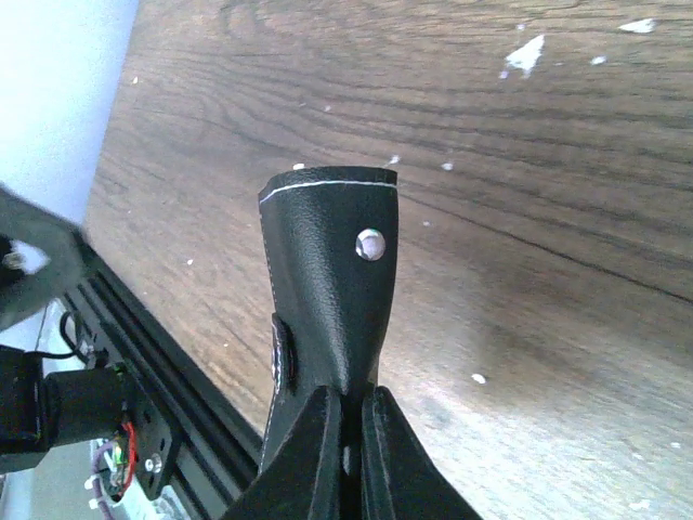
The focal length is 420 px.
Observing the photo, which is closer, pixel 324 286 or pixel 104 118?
pixel 324 286

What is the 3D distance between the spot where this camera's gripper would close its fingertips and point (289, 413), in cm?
2.5

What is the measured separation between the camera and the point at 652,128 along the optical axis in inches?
6.15

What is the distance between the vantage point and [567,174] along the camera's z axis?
0.569 ft

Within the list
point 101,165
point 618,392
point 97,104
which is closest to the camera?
point 618,392

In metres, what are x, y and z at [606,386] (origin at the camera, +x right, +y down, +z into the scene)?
(0.099, 0.048, 0.157)

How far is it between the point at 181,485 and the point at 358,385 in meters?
0.32

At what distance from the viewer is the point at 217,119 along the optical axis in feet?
1.17

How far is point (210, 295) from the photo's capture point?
336mm

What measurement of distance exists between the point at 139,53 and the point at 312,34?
0.984 ft

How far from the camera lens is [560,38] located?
0.593 ft

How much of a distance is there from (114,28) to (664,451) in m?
0.68

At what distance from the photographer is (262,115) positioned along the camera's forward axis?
31.5cm

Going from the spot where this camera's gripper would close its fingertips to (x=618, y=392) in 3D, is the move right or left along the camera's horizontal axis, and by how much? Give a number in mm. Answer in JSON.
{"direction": "right", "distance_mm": 100}

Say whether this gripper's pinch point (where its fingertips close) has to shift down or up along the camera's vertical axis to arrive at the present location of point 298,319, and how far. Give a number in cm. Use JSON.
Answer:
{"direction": "up", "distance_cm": 2.1}

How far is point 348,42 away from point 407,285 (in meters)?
0.16

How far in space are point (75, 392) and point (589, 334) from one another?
38.4 cm

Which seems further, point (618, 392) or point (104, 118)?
point (104, 118)

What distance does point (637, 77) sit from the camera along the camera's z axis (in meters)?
0.16

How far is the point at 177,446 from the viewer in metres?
0.34

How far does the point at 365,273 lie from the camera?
8.5 cm

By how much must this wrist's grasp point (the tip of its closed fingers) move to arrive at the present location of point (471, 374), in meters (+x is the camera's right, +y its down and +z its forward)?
(0.056, 0.018, 0.097)

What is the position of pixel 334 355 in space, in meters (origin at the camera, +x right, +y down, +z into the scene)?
(-0.002, 0.019, 0.085)

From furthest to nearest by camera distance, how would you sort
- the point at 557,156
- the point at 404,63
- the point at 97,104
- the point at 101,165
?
1. the point at 97,104
2. the point at 101,165
3. the point at 404,63
4. the point at 557,156

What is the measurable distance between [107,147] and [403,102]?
1.421 feet

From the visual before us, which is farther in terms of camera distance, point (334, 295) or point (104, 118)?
point (104, 118)

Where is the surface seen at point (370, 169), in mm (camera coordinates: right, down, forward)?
(5, -18, 85)
